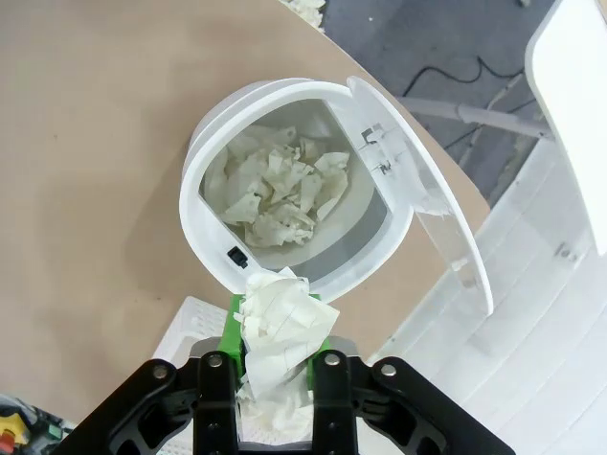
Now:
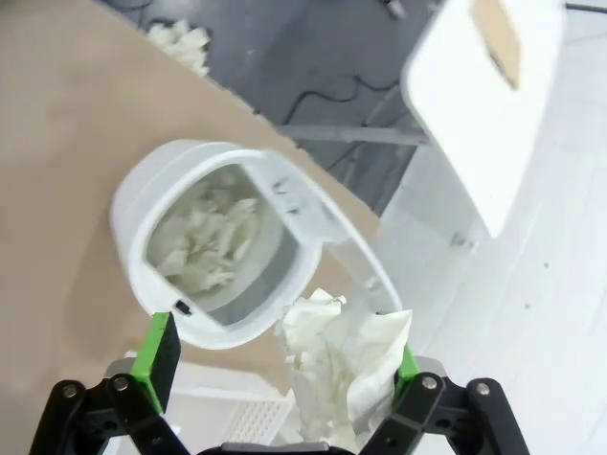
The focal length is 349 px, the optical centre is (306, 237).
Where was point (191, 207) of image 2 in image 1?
[271, 150]
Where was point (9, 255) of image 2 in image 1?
[75, 181]
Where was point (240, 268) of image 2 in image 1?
[321, 229]
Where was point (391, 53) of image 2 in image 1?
[516, 39]
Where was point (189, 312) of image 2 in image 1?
[244, 263]
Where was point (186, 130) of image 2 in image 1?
[280, 72]
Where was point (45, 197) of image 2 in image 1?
[119, 127]
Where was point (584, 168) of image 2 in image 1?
out of view
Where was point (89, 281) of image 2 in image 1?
[157, 218]
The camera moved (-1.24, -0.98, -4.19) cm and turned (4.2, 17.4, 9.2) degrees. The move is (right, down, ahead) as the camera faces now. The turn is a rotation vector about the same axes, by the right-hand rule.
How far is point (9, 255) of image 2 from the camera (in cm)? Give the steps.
Same point in image 1: (75, 181)
Lens distortion: too large to triangulate
Estimated depth ≈ 23.2 cm
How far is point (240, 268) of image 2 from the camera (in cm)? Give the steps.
Same point in image 1: (321, 229)
Lens distortion: small
With the camera's turn undone = (321, 229) rotated by (-4.2, -17.4, -9.2) degrees = (214, 261)
Disparity in x = 214 − 240 = -26 px
Pixels from centre = 214 − 306 = -92 px
Depth = (focal length × move right − pixels from centre × move ahead) / disparity = (349 × (-1.24) − (-92) × (-4.19)) / (-26) = (-432.76 − 385.48) / (-26) = -818.24 / (-26) = 31.5 cm
